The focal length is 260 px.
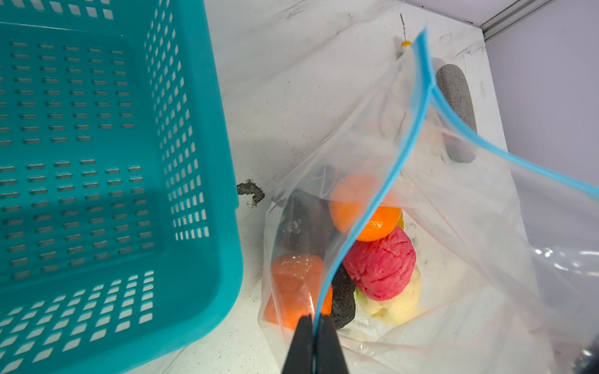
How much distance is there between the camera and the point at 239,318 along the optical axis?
0.257 m

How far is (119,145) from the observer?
0.761 ft

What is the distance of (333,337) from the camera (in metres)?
0.080

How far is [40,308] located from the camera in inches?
6.99

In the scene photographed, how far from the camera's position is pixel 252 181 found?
28.1 centimetres

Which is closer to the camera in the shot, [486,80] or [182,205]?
[182,205]

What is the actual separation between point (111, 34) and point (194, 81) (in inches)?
5.38

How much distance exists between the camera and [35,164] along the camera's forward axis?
0.209 meters

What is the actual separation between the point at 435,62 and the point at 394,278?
406mm

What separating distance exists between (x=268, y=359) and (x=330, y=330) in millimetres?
219

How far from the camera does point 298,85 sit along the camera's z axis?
0.322 metres

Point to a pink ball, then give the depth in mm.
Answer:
(381, 265), 222 mm

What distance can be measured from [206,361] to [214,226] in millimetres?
151

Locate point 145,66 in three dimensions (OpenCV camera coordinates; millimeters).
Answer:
(-136, -101, 240)

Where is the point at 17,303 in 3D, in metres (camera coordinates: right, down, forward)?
(-0.186, 0.073, 0.186)

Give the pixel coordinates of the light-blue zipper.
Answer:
[405,149]

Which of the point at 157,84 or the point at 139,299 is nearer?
the point at 139,299

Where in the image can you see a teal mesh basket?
(210, 181)

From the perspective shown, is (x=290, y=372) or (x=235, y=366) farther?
(x=235, y=366)

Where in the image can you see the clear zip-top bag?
(473, 277)

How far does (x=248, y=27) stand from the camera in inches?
11.94
